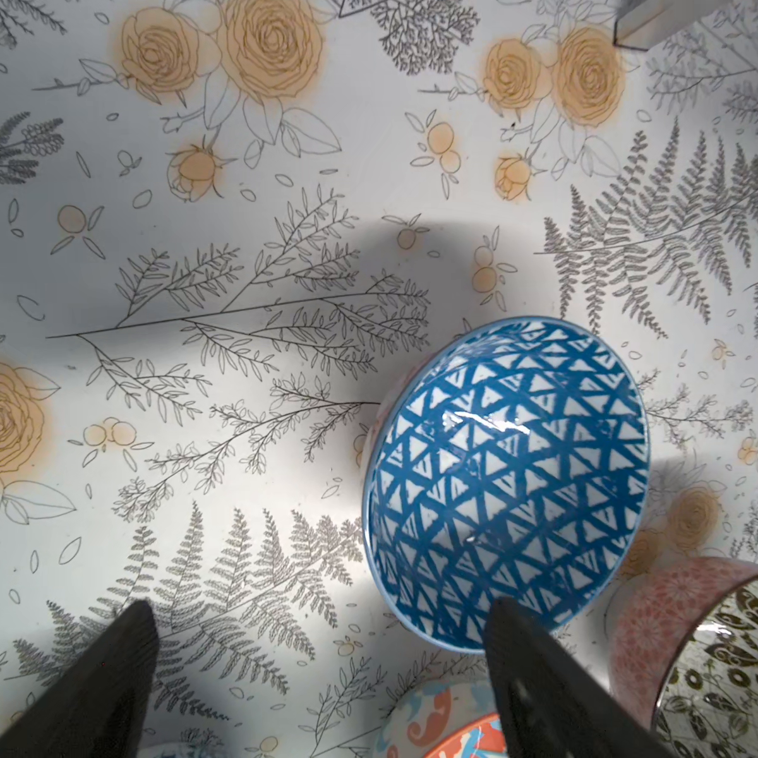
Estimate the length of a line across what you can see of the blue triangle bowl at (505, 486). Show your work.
True size ≈ 11.7 cm
Edge pixels: (477, 652), (534, 317)
Size in pixels = √((534 − 477)² + (652 − 317)²) = 340 px
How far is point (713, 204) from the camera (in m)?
0.224
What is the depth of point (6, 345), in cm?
15.7
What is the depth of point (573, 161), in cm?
20.1
